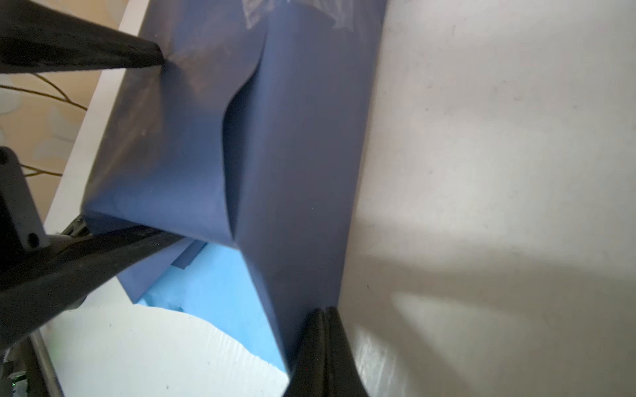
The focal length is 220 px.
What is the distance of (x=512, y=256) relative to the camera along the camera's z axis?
89 millimetres

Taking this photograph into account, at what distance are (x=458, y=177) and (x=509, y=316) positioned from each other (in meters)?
0.055

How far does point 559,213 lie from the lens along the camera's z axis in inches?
3.34

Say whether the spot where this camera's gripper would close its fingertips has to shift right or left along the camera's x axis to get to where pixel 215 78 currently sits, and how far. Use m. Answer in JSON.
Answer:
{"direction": "left", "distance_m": 0.040}

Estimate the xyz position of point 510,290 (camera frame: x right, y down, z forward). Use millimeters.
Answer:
(73, 36, 87)

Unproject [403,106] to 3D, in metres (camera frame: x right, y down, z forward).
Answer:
(0.043, -0.045, 0.123)

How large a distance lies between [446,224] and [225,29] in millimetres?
122

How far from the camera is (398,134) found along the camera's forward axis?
121 mm

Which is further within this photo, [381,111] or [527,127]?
[381,111]

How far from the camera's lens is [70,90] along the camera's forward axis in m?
0.461

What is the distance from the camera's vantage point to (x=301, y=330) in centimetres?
9.0

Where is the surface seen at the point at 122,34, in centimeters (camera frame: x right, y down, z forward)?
(-9.6, -7.0, 10.5)

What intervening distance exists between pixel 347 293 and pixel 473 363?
0.186ft

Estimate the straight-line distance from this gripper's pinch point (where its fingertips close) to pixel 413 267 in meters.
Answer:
0.047

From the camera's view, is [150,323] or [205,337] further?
[150,323]

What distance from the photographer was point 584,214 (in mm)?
82

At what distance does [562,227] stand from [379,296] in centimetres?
7.6

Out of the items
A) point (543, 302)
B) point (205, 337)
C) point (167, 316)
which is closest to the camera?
point (543, 302)

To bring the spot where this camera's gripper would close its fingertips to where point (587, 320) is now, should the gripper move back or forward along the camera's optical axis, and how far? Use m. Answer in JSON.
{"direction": "back", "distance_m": 0.018}

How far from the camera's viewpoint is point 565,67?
0.094m

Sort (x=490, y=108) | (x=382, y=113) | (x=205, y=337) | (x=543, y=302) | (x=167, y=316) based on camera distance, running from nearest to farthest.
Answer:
(x=543, y=302)
(x=490, y=108)
(x=382, y=113)
(x=205, y=337)
(x=167, y=316)

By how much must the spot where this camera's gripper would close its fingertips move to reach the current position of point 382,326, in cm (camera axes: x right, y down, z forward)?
(2.9, 0.9, 1.2)

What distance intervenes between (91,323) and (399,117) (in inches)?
14.06

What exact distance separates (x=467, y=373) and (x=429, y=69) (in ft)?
0.439

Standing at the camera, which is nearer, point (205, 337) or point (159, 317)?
point (205, 337)

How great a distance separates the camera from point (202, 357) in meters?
0.152

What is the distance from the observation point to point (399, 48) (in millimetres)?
131
